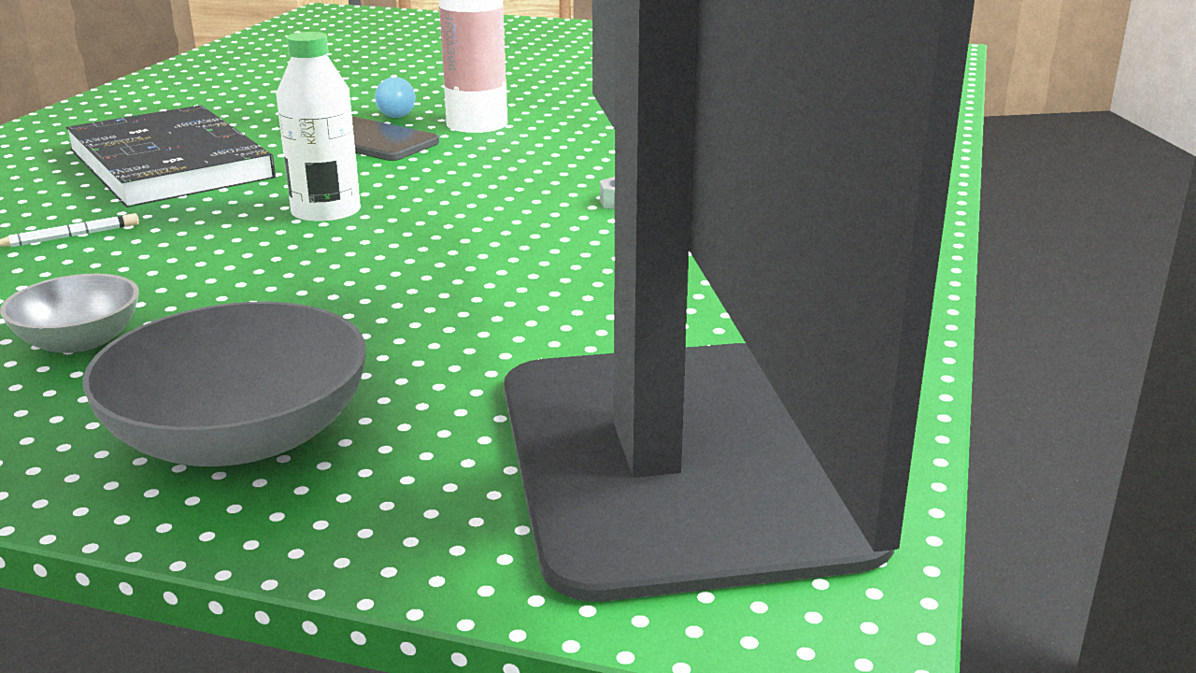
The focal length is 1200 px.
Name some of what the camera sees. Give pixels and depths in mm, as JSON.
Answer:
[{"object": "bowl", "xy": [70, 308], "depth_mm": 782}, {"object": "bottle", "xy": [317, 133], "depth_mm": 919}]

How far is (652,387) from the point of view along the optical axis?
0.583 m

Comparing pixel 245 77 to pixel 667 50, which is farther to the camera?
pixel 245 77

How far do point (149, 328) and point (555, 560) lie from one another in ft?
0.963

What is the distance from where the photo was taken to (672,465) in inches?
23.84

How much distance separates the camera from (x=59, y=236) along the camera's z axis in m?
0.915

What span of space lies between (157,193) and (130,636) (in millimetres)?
1161

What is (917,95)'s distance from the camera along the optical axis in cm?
30.1

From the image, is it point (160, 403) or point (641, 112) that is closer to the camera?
point (641, 112)

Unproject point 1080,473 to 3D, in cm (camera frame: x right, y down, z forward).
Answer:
(93.7, 26.6, 232.4)

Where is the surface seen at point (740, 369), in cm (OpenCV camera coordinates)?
(8.4, 2.0, 70.7)

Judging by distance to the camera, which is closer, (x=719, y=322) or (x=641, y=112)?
(x=641, y=112)

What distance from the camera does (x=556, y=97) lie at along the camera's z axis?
1270 mm

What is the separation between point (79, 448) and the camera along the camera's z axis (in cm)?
64.9

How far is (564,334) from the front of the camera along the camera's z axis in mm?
771

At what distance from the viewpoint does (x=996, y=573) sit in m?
2.048

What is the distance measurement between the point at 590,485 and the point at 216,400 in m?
0.235

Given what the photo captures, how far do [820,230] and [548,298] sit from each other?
0.453m
